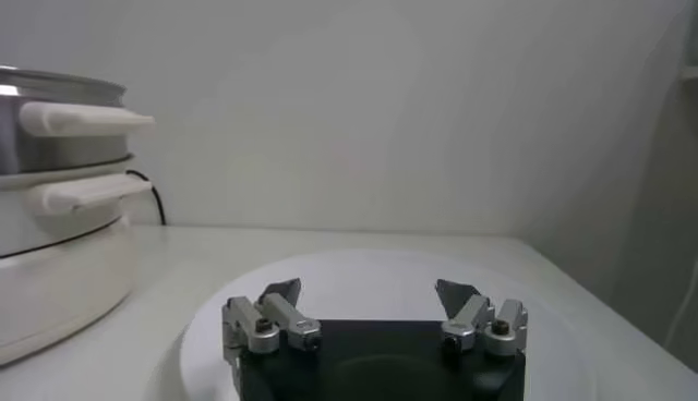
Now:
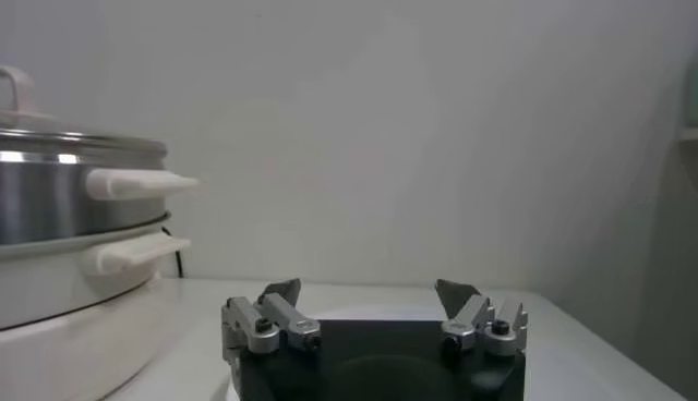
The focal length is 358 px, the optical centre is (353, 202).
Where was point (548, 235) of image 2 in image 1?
[535, 182]
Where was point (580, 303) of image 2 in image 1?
[564, 250]
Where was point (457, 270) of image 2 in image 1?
[441, 217]
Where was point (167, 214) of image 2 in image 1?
[130, 155]
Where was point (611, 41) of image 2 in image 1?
out of view
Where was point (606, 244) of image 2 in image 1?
[594, 191]
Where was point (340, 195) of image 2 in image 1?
[322, 140]
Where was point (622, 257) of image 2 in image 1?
[609, 204]
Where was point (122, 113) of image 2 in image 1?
[89, 53]
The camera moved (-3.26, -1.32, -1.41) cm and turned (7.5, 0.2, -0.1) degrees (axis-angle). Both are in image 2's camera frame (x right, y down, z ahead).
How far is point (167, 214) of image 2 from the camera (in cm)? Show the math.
Match in image 1: (130, 155)
Lens distortion: small
Without the rotation = (130, 155) rotated by (-7.5, -0.2, 0.1) degrees = (130, 202)
Shift in x = 130 − 167 = -37 px
Pixels from centre = 130 − 353 = -223 px
Depth = (focal length × move right − pixels from centre × move ahead) / shift = (358 × (-3.26) − (-223) × (-1.41)) / (-37) = (-1167.08 − 314.43) / (-37) = -1481.51 / (-37) = 40.0 cm
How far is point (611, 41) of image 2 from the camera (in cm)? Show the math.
Match in image 1: out of view, so can't triangulate
Depth by eye ≈ 58.4 cm
